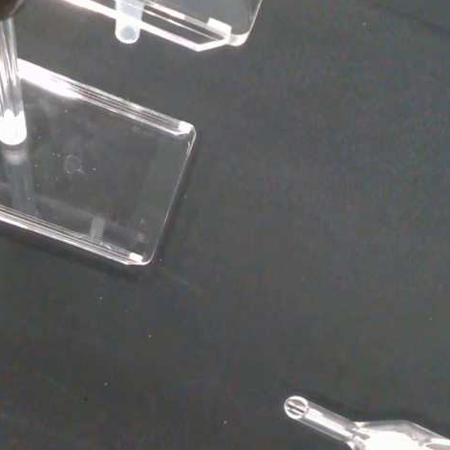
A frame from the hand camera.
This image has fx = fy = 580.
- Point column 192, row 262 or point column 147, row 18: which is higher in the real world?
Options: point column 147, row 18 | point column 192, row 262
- point column 147, row 18
